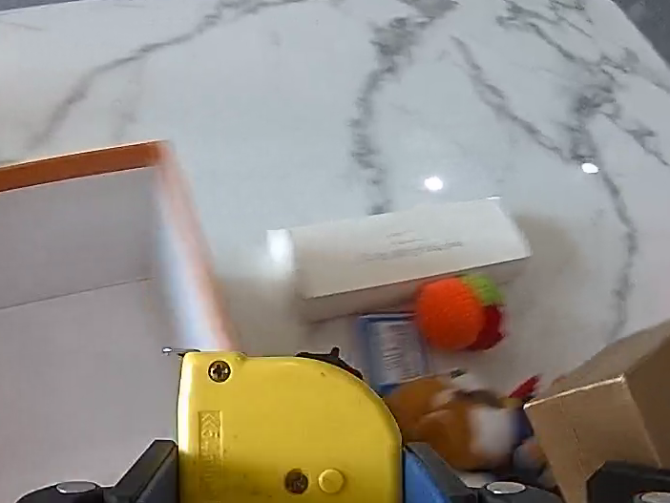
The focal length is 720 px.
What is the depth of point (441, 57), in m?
0.580
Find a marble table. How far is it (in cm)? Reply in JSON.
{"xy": [389, 90], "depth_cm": 54.3}
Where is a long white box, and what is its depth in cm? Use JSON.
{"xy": [404, 257], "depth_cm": 41.8}
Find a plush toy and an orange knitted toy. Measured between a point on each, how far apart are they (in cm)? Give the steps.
Plush toy: at (461, 429), depth ≈ 32.6 cm
Orange knitted toy: at (461, 309), depth ≈ 39.5 cm
Offset in the image plane ≈ 5.6 cm
Depth offset = 39.5 - 32.6 = 6.9 cm
Straight-line distance = sqrt(offset in the image plane^2 + depth offset^2) = sqrt(5.6^2 + 6.9^2) = 8.9 cm
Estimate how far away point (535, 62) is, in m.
0.604
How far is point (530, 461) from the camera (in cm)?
32.8
